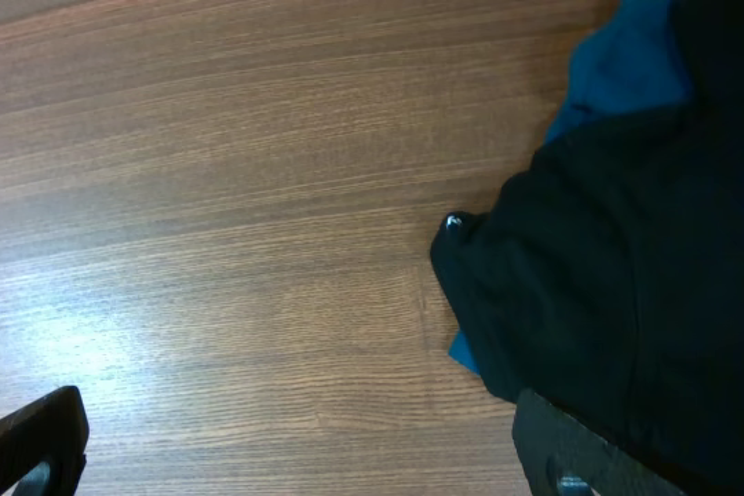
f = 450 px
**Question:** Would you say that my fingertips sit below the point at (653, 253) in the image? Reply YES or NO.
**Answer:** YES.

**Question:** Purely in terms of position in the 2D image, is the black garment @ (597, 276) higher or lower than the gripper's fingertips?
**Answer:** Higher.

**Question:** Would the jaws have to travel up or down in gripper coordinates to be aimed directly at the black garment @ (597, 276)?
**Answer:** Down.

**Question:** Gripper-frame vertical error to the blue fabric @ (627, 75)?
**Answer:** Up by 53 millimetres.

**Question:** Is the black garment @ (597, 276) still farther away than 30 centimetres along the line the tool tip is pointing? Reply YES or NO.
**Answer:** NO.

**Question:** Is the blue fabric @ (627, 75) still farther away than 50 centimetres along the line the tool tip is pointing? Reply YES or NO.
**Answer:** NO.

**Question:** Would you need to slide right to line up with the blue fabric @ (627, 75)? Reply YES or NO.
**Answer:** YES.

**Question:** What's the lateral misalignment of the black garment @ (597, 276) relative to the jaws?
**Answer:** Right by 170 millimetres.

